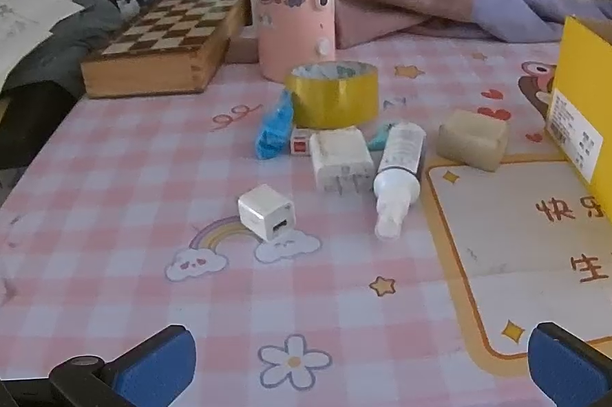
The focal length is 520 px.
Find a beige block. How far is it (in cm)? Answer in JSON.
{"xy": [472, 138], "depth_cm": 41.9}
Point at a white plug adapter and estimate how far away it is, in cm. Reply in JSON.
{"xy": [341, 159], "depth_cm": 39.3}
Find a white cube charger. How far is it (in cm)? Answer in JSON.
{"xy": [267, 212], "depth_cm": 34.4}
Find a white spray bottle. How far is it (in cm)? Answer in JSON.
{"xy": [398, 174], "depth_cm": 36.6}
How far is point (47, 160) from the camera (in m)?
0.44
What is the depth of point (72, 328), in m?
0.29
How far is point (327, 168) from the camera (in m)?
0.39
